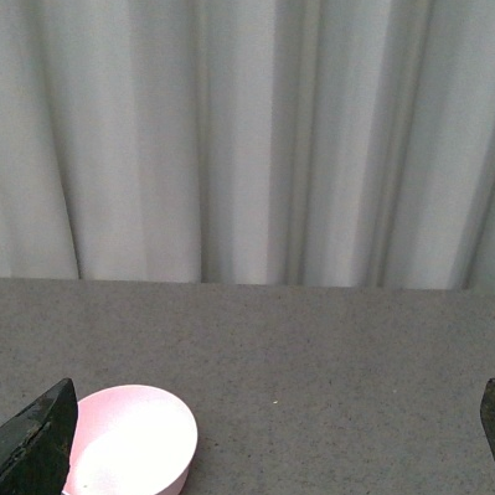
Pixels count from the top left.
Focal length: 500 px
how far is the hand from the bowl located at (135, 436) at the finger tips
A: 0.197 metres
B: 0.396 metres
B: 0.396 metres
